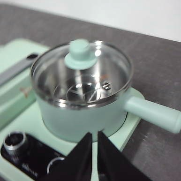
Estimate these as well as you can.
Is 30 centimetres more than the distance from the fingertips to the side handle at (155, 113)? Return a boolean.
true
